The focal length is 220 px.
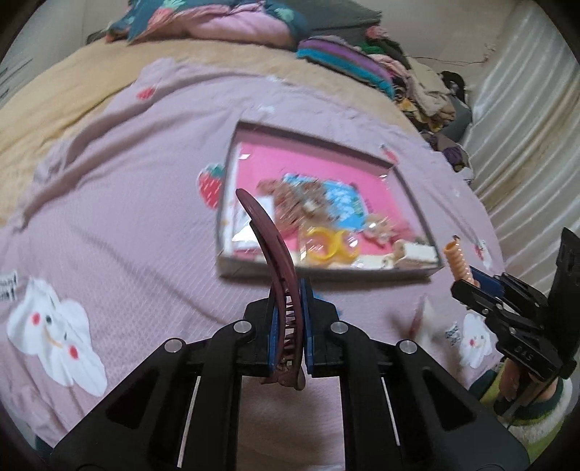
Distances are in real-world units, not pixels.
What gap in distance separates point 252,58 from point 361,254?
2.752ft

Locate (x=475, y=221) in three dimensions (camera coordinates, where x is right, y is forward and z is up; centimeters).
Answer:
(53.8, 48.5, 2.9)

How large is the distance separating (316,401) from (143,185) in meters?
0.294

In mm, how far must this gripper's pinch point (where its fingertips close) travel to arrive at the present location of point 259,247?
97

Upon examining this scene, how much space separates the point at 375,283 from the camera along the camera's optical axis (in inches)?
10.09

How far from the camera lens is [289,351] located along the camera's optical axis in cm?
9.4

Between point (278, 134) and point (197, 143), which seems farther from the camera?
point (278, 134)

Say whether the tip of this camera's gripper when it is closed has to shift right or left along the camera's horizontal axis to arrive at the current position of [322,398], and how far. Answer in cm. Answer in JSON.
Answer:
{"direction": "right", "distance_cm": 3.0}

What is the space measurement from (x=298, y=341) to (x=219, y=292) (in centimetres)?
12.2

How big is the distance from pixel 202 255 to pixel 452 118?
2123mm

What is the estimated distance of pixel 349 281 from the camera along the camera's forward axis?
9.46 inches

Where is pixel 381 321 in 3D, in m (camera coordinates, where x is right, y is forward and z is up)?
(0.107, 0.230, -0.105)

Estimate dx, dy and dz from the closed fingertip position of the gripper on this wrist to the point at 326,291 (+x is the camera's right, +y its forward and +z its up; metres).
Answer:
(0.039, 0.099, -0.029)

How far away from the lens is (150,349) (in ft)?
0.456

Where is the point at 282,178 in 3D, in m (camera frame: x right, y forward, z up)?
(-0.010, 0.305, 0.073)

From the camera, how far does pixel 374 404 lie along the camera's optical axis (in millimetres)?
43

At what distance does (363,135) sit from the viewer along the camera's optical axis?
49.2 centimetres

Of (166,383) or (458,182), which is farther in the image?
(458,182)

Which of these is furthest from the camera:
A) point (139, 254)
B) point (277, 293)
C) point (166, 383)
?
point (139, 254)

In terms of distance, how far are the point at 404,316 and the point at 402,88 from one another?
5.673 ft

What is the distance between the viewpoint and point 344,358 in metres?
0.065

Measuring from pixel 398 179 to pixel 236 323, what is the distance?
15.77 inches

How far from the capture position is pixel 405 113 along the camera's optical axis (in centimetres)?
142.2

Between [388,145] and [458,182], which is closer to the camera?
[388,145]

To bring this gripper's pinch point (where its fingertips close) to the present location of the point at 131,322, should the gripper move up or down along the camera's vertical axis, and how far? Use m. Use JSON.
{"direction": "down", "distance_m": 0.043}

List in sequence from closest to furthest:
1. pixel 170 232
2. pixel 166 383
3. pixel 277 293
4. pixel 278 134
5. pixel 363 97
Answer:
1. pixel 166 383
2. pixel 277 293
3. pixel 170 232
4. pixel 278 134
5. pixel 363 97

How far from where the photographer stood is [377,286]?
0.835ft
